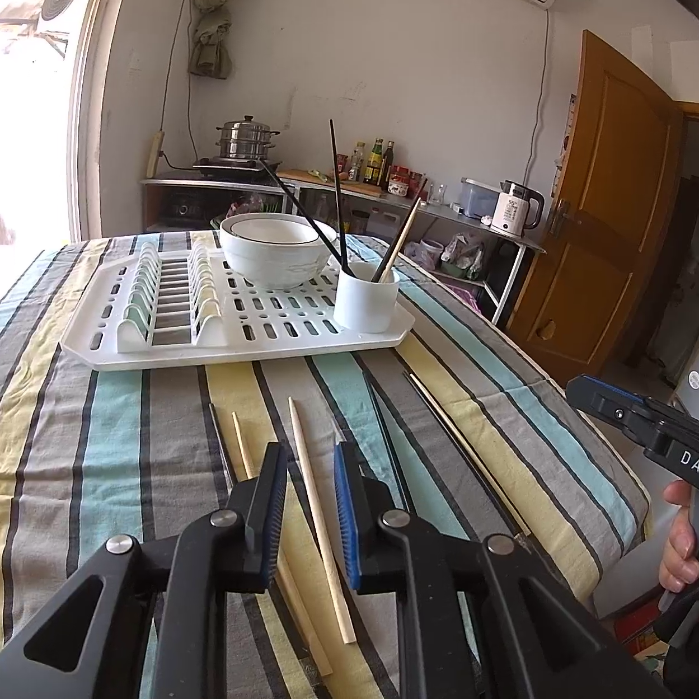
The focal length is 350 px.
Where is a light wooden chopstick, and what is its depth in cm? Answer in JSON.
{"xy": [343, 619], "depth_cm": 14.9}
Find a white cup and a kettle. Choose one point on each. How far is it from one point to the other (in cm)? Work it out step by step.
White cup: pixel (365, 306), depth ≈ 35.9 cm
Kettle: pixel (514, 200), depth ≈ 112.9 cm
Offset in the image plane ≈ 99.3 cm
Depth offset = 112.9 − 35.9 = 77.0 cm
Straight-line distance = √(offset in the image plane² + depth offset²) = √(99.3² + 77.0²) = 125.7 cm
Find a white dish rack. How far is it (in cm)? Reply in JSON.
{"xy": [191, 316], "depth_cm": 35.7}
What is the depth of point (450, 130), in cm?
136.0
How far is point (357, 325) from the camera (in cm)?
37.3
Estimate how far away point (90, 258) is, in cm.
47.9
